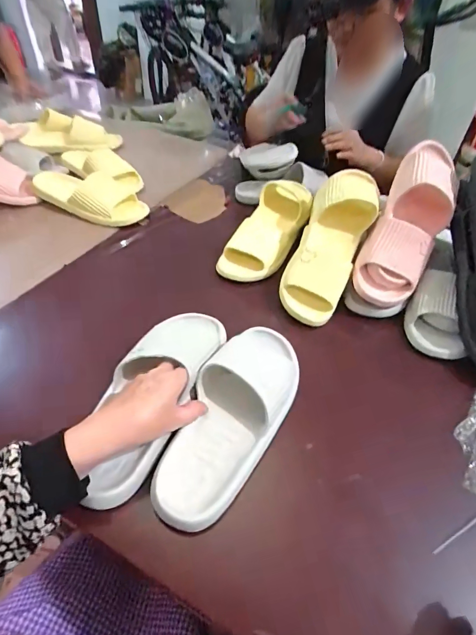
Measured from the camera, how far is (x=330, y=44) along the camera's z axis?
0.865 meters

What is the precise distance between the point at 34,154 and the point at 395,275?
868 mm

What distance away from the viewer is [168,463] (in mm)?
395

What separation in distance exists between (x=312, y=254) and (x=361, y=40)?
0.630 meters

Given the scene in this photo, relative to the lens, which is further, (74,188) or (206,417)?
(74,188)

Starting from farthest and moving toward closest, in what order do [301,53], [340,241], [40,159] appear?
1. [301,53]
2. [40,159]
3. [340,241]

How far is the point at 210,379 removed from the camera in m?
0.508

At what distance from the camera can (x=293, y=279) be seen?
602 mm

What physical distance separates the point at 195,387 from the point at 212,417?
0.043 m

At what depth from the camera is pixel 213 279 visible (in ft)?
2.232

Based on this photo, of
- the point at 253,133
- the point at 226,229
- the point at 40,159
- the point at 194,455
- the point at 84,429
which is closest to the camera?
the point at 84,429

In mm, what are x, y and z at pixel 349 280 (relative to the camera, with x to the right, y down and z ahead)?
(188, -62, 603)

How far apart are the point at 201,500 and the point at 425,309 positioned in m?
0.454

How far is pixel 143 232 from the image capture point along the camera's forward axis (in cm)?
77.7

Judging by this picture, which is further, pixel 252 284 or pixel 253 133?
pixel 253 133

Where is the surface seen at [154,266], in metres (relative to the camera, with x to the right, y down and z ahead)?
(-0.167, -0.101, 0.713)

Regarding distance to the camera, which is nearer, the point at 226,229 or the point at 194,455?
the point at 194,455

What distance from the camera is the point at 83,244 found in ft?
2.546

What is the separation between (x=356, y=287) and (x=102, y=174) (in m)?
0.606

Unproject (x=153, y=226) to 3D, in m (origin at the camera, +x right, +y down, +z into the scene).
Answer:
(-0.190, -0.204, 0.795)

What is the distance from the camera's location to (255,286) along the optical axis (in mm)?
654

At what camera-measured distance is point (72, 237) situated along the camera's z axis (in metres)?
0.780

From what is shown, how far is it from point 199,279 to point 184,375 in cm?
29.6
